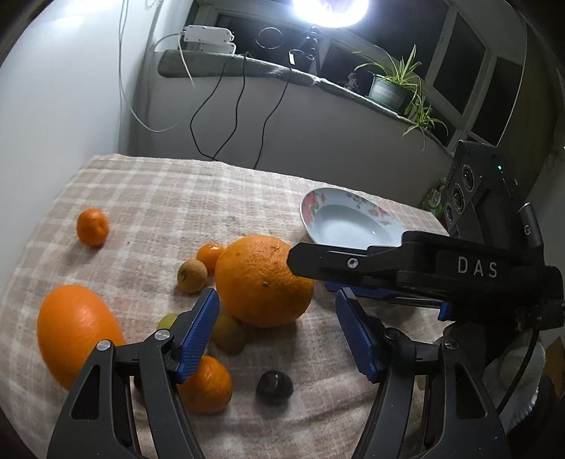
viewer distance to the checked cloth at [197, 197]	26.0 cm.
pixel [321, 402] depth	12.4 cm.
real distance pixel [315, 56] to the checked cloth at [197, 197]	62.9 cm.
